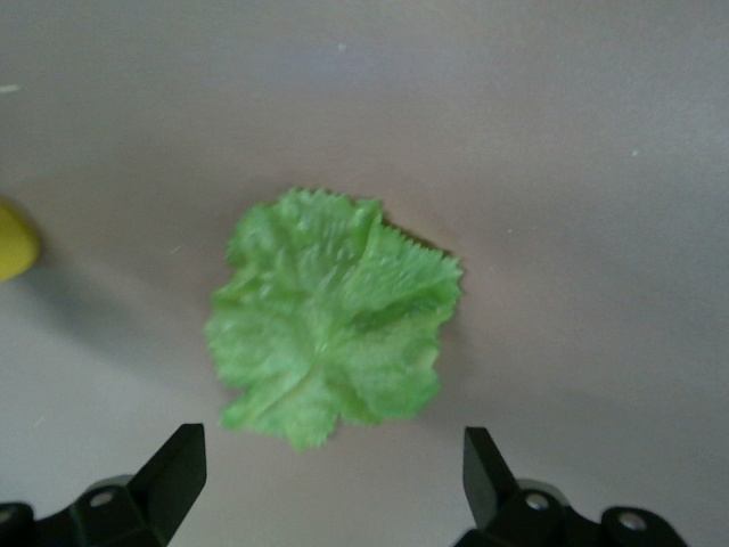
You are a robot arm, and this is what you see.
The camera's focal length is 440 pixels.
- The gripper needs to line up with the yellow squeeze bottle near (18, 238); what side-to-side move does that take? Report lengths in centimetres. Round it. Write numbers in words.
- Left eighteen centimetres
- Moving forward 2 centimetres along where it's aimed, does the hand stay short of the lettuce leaf near (333, 307)? Answer yes or no.
- Yes
- As viewed from the wrist camera, by how much is the lettuce leaf near (333, 307) above or below the gripper's line? Report lengths in centimetres. Round it. Write numbers in words.
- Up four centimetres
- How far ahead of the fingertips is the yellow squeeze bottle near (18, 238), measured along the gripper's pointing direction? Report lengths in centimetres. Round it. Write numbers in words.
- Nine centimetres
